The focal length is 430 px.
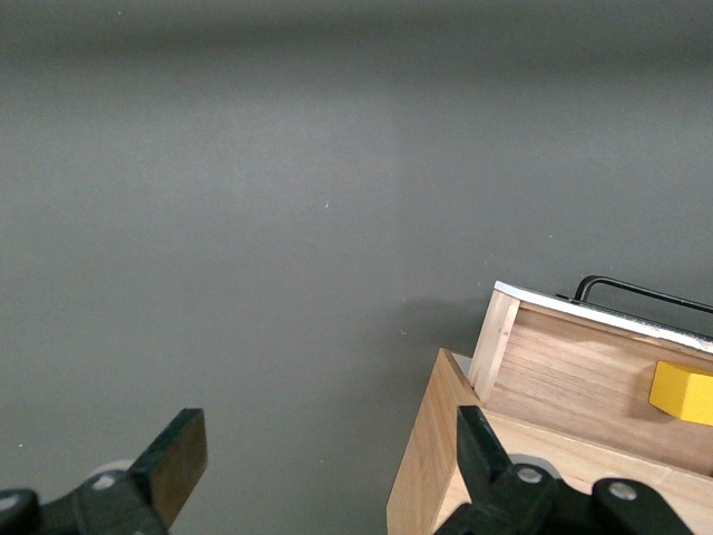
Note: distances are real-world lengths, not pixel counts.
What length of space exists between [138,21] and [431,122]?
41.0cm

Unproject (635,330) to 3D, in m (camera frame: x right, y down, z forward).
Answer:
(0.264, 0.056, 0.410)

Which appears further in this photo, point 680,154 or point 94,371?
point 94,371

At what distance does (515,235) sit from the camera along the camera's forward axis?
58.4 cm

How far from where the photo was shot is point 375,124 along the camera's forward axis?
572 millimetres

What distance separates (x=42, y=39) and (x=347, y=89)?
411 mm

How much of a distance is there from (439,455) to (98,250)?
0.526 meters

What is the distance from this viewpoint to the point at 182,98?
57.5 cm

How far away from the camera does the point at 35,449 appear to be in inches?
25.23

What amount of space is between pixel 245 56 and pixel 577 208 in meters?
0.487

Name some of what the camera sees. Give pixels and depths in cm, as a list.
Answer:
- yellow block (682, 392): 43.7 cm

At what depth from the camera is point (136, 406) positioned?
62.9cm

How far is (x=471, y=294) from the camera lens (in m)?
0.595

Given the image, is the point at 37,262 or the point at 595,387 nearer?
the point at 595,387

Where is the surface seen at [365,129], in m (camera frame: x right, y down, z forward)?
(0.008, -0.189, 0.573)

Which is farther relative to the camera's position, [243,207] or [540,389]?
[243,207]

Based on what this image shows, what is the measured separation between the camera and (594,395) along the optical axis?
48.2 centimetres

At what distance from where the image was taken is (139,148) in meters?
0.584
